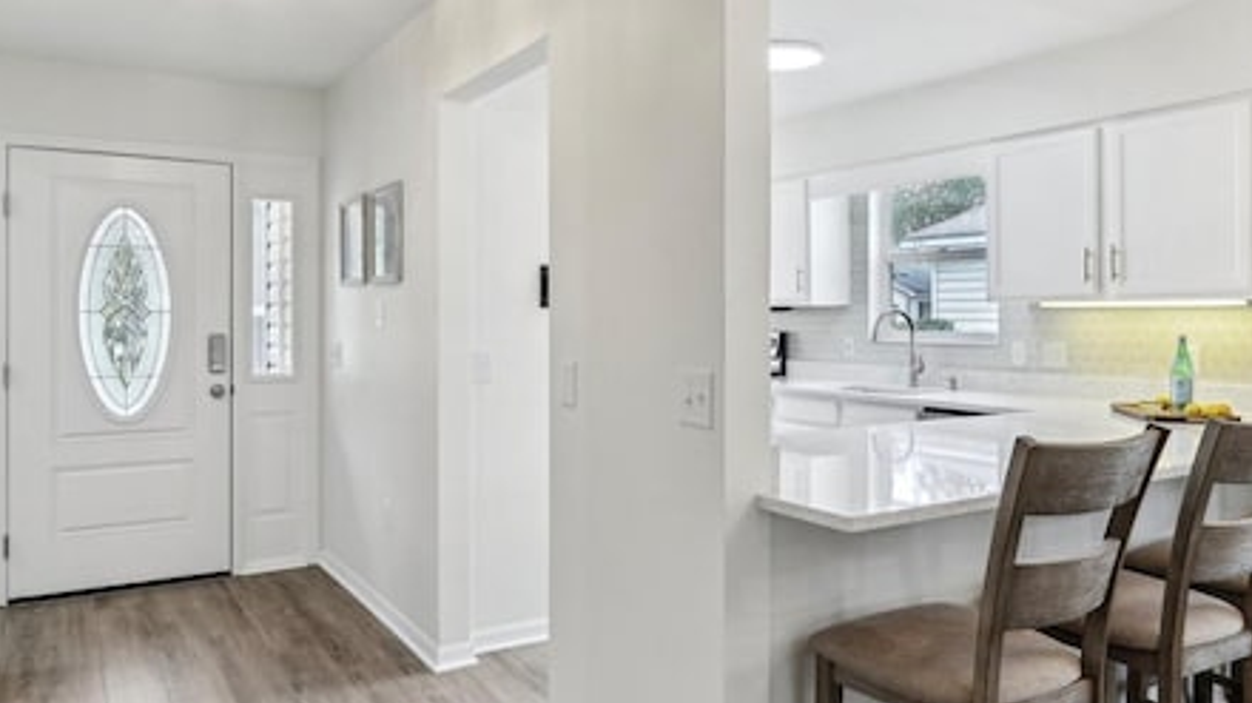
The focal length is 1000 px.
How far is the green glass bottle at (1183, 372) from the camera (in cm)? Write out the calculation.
Edge pixels: (1185, 335), (1179, 410)
True span ≈ 28.6 cm
Apparent span = √((1185 − 1179)² + (410 − 335)²) = 75 px
Depth = focal length × true span / apparent span = 1000 × 28.6 / 75 = 381.3 cm
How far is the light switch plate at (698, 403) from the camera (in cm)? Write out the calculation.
Edge pixels: (697, 368), (697, 429)
True span ≈ 13.3 cm
Apparent span = 429 − 368 = 61 px
Depth = focal length × true span / apparent span = 1000 × 13.3 / 61 = 218.0 cm
